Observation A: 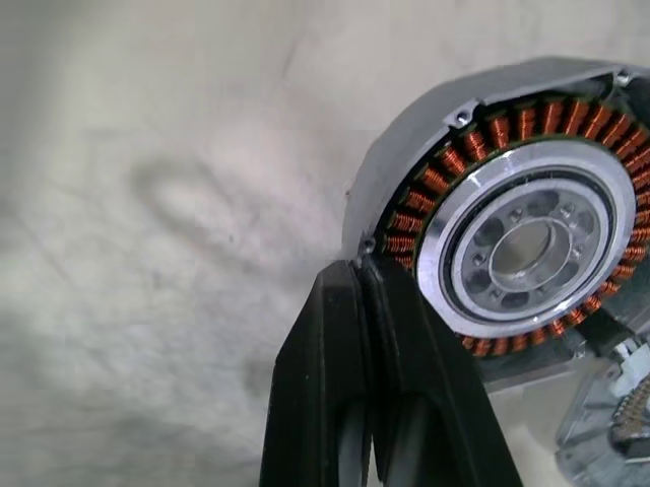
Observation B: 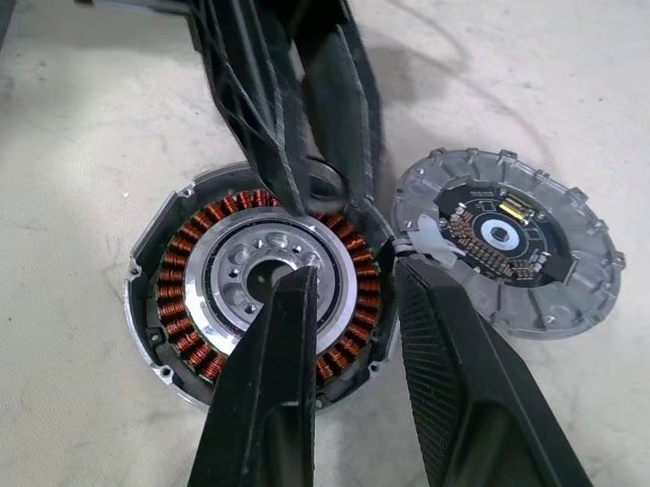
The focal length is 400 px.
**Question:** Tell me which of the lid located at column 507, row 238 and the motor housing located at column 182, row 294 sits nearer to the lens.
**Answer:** motor housing

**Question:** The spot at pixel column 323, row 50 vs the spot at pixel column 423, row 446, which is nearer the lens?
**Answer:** spot at pixel column 423, row 446

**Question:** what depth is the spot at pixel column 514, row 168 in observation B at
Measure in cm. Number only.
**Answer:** 17.4

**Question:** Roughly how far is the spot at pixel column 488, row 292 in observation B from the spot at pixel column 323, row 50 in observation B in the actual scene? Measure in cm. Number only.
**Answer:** 9.7

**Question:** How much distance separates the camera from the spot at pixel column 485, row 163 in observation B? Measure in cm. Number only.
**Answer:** 17.4

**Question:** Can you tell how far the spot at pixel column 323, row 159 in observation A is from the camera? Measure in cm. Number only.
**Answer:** 14.5

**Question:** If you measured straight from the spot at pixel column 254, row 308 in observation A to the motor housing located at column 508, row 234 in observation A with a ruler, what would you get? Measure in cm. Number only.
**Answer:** 9.2

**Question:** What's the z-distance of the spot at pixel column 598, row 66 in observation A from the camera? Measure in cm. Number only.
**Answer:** 9.0

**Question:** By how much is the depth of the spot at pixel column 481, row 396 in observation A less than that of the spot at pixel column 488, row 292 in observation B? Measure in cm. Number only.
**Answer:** 8.0

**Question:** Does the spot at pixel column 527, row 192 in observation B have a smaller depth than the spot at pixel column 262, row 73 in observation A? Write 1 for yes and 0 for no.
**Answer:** 0

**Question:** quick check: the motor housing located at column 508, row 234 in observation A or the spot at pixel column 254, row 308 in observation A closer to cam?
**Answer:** motor housing located at column 508, row 234 in observation A

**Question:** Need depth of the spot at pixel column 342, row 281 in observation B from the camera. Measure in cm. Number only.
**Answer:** 14.0

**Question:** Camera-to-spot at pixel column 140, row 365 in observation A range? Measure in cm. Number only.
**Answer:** 14.5

